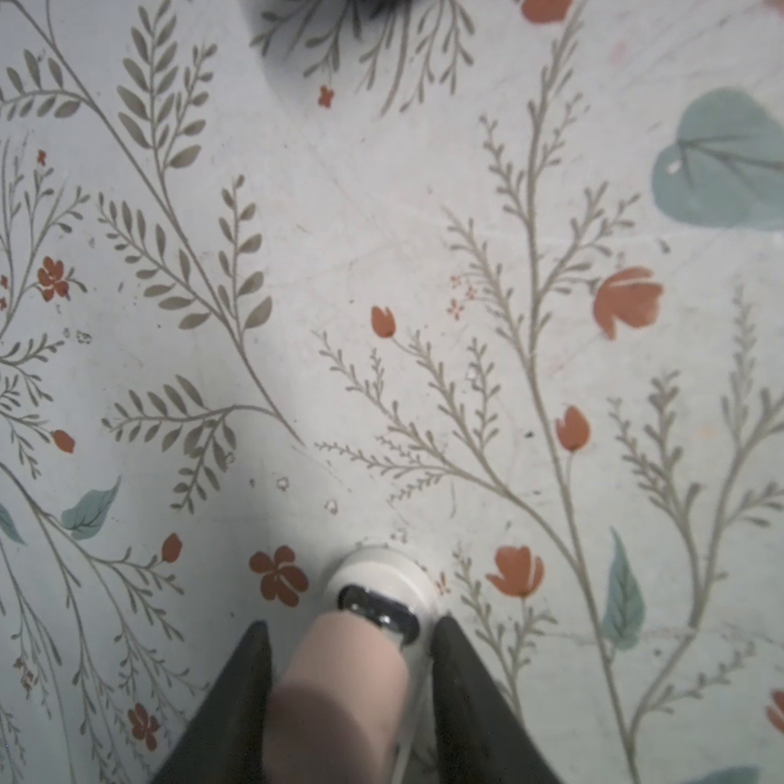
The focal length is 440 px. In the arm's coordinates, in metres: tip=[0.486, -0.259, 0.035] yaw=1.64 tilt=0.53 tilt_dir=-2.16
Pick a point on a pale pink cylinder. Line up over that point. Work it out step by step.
Pale pink cylinder: at (338, 695)
Spot straight below the gripper: (346, 646)
Error right in the image ~ 0.009 m
Error up in the image ~ 0.010 m, ignoring height (the point only appears below the landing spot because of the viewpoint)
Image right, in the arm's axes = (cos(yaw), sin(yaw)) = (cos(1.64), sin(1.64)) = (-0.069, 0.998)
Image up, in the arm's axes = (-sin(yaw), cos(yaw)) = (-0.998, -0.069)
Move = error right * image right + error up * image up = 0.009 * (-0.069, 0.998) + 0.010 * (-0.998, -0.069) = (-0.011, 0.008) m
New position = tip + move = (0.486, -0.259) + (-0.011, 0.008) = (0.475, -0.251) m
Length of the move = sqrt((-0.011)**2 + 0.008**2) = 0.014 m
Lined up to begin with (within 0.02 m)? 0.014 < 0.02, so yes
